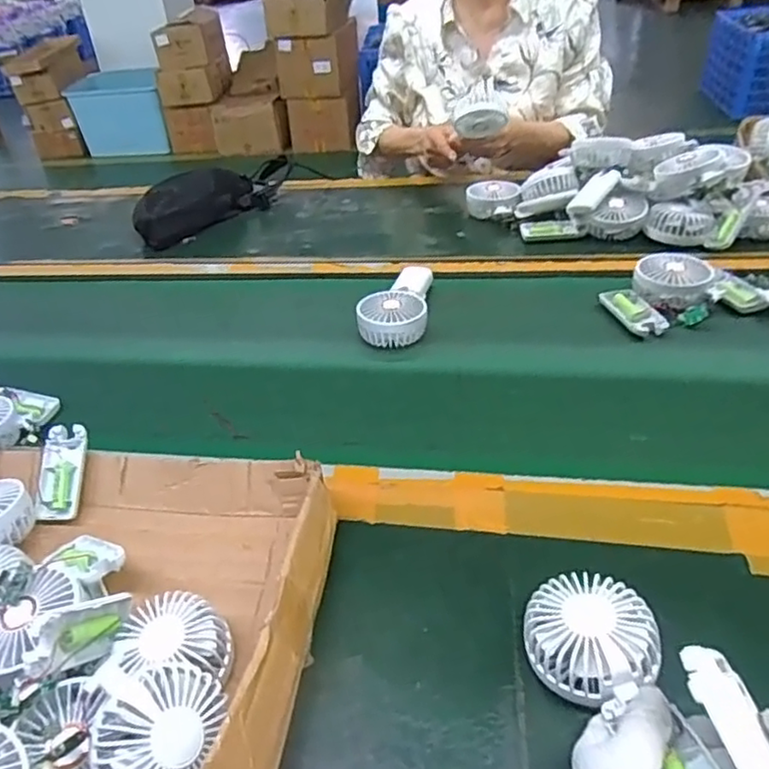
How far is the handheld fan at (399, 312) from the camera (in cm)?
84.8
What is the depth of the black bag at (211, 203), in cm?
123.1
